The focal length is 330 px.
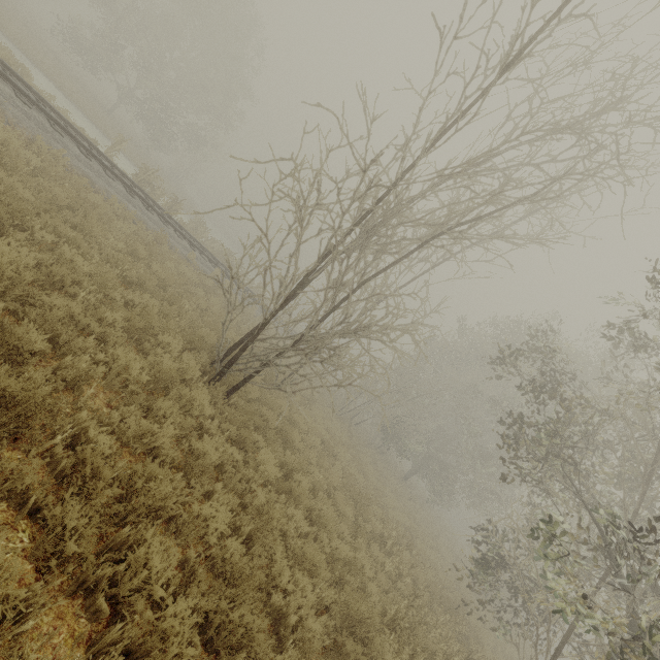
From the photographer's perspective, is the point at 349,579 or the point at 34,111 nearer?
the point at 349,579

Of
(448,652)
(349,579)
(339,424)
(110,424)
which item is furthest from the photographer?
(339,424)

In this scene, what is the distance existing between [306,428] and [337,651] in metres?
7.09

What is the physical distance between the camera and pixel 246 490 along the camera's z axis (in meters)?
6.28

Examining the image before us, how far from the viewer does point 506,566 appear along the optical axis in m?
11.5

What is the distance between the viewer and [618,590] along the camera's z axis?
5508 mm

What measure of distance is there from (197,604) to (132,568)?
88 cm

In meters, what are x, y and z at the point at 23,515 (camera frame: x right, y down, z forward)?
(-2.76, 1.67, 2.97)

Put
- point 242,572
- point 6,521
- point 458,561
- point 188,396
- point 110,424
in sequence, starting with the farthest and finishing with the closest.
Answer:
point 458,561 → point 188,396 → point 110,424 → point 242,572 → point 6,521

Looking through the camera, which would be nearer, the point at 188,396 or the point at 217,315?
the point at 188,396

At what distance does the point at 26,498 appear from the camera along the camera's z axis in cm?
306

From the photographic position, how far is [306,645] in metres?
4.49

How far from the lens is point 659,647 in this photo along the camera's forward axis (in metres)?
6.95

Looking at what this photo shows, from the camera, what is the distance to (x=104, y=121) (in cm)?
2492

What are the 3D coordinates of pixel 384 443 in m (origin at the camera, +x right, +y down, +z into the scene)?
(3.98, 8.38, 24.27)

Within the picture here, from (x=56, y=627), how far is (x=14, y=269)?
4.30 m

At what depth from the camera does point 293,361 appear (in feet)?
68.2

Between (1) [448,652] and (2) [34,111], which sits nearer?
(1) [448,652]

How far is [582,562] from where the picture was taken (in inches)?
266

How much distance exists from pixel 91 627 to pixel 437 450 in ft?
86.9

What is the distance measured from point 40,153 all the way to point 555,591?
1522cm

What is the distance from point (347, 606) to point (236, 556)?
10.0 ft
